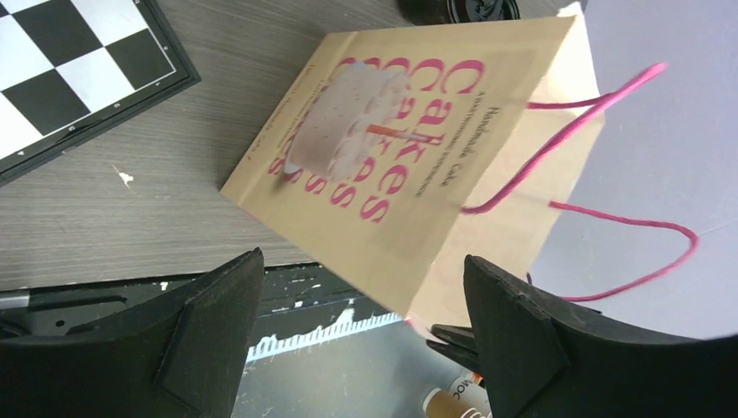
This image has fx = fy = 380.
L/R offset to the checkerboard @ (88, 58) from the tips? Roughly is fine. Left: 0.20 m.
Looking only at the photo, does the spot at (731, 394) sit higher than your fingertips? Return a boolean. False.
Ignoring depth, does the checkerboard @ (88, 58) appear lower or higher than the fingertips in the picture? Higher.
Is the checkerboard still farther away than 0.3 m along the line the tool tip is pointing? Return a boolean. False
